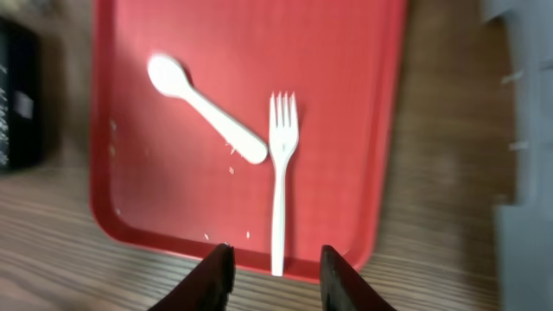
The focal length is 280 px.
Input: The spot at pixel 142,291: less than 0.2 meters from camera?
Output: no
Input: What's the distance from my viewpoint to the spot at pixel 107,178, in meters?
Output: The estimated depth of the spot at pixel 107,178 from the camera is 0.314 meters.
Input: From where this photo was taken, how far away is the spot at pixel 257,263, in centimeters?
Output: Relative to the camera, the spot at pixel 257,263 sits at a depth of 27.6 centimeters.
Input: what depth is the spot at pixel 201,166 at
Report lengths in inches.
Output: From the viewpoint of this photo, the spot at pixel 201,166 is 11.4 inches away.
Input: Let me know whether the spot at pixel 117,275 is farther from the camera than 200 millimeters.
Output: yes
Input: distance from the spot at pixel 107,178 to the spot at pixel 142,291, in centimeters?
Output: Taking depth into account, the spot at pixel 107,178 and the spot at pixel 142,291 are 13.5 centimeters apart.
